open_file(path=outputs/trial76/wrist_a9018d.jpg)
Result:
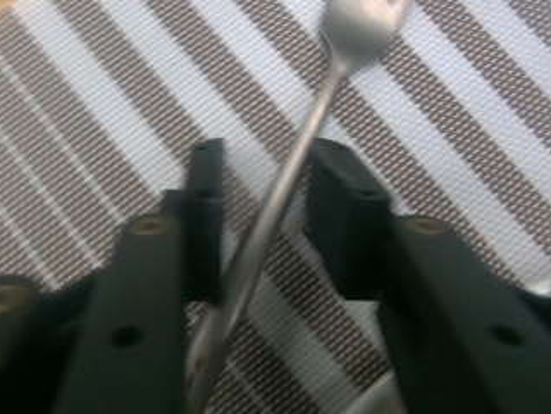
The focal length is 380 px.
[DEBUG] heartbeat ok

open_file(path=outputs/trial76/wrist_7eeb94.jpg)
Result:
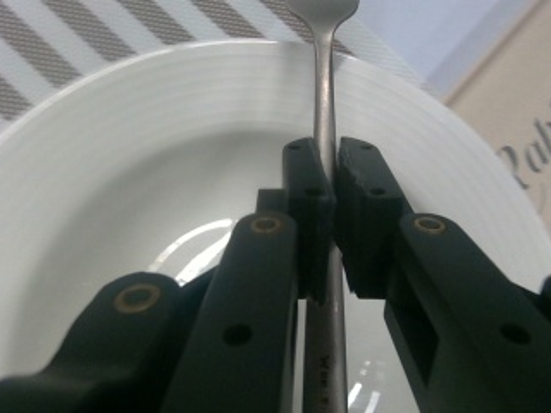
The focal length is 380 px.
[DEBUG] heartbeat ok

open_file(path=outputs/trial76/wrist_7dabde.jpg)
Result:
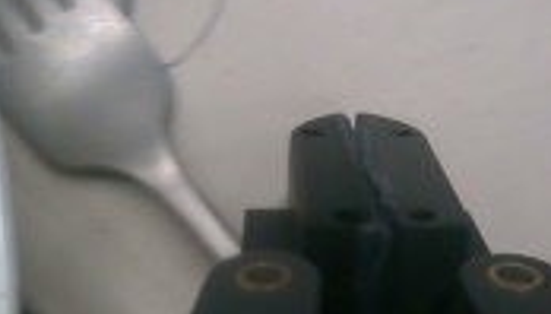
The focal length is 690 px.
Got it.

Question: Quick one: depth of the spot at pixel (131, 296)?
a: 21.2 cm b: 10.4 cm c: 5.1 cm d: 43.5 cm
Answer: b

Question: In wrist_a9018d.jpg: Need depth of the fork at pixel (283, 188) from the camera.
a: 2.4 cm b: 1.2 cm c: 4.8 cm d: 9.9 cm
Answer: d

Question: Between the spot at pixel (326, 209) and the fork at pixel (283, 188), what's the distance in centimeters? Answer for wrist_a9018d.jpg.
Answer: 1.6 cm

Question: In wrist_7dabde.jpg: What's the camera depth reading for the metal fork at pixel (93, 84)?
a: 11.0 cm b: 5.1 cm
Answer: a

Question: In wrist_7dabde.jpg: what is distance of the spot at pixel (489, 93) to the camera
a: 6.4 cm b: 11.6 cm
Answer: b

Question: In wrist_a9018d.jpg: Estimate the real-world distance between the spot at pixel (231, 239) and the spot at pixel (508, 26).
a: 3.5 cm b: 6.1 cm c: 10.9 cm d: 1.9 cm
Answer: c

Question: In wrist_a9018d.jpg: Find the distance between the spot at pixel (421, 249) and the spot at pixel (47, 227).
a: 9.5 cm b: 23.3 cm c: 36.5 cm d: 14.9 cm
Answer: a

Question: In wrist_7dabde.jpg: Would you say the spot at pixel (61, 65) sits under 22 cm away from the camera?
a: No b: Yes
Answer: b

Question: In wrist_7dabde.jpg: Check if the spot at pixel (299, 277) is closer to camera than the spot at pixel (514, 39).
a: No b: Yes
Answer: b

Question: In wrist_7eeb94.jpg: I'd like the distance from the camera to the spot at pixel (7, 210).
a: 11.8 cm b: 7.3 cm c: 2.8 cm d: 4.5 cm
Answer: a

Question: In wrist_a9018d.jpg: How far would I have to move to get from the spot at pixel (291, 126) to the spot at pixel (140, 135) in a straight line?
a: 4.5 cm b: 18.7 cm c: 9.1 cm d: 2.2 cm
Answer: a

